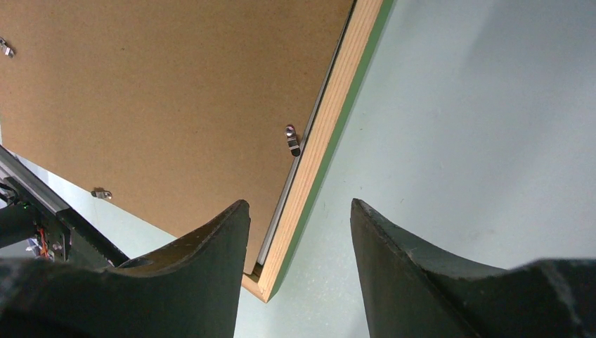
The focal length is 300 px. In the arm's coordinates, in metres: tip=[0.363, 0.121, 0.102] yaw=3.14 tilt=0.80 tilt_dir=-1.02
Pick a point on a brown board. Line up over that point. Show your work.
Brown board: pixel (156, 89)
Going straight down, the gripper lands at: (356, 169)
Gap right in the picture ≈ -0.188 m
Gap up in the picture ≈ 0.061 m
Picture right, in the arm's axes = (cos(yaw), sin(yaw)) = (cos(3.14), sin(3.14)) = (-1.000, 0.002)
Picture up, in the arm's axes = (-sin(yaw), cos(yaw)) = (-0.002, -1.000)
Move = gap right × picture right + gap up × picture up = -0.188 × (-1.000, 0.002) + 0.061 × (-0.002, -1.000) = (0.188, -0.061) m
New position = tip + move = (0.363, 0.121) + (0.188, -0.061) = (0.551, 0.060) m
Distance to move = √(0.188² + (-0.061)²) = 0.198 m
Lined up before the move (within 0.02 m)? 0.198 ≥ 0.02, so no
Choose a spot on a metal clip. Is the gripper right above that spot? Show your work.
Metal clip: pixel (100, 193)
Going straight down, the gripper lands at: (356, 169)
Gap right in the picture ≈ -0.292 m
Gap up in the picture ≈ -0.052 m
Picture right, in the arm's axes = (cos(yaw), sin(yaw)) = (cos(3.14), sin(3.14)) = (-1.000, 0.002)
Picture up, in the arm's axes = (-sin(yaw), cos(yaw)) = (-0.002, -1.000)
Move = gap right × picture right + gap up × picture up = -0.292 × (-1.000, 0.002) + (-0.052) × (-0.002, -1.000) = (0.292, 0.051) m
New position = tip + move = (0.363, 0.121) + (0.292, 0.051) = (0.655, 0.172) m
Distance to move = √(0.292² + 0.051²) = 0.296 m
Lined up (within 0.02 m)? 0.296 ≥ 0.02, so no
